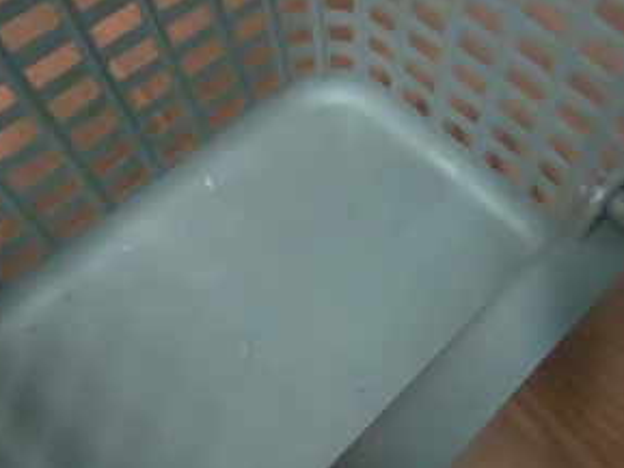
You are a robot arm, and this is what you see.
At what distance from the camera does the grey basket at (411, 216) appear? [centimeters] 44.6 cm.
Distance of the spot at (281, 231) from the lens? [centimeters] 44.9 cm.
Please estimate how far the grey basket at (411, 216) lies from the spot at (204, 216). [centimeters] 12.8 cm.
